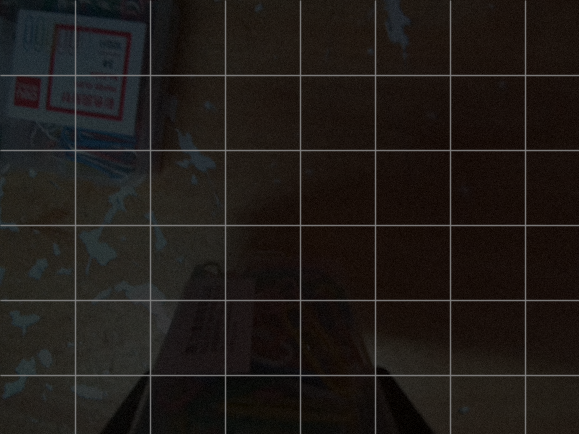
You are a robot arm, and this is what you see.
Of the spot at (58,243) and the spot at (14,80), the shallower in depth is the spot at (14,80).
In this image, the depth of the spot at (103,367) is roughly 16.0 cm.
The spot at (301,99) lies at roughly 14.0 cm from the camera.
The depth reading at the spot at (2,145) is 12.9 cm.
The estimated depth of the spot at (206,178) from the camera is 14.7 cm.
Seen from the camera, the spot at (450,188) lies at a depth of 13.9 cm.
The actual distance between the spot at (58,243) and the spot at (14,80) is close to 6.5 cm.
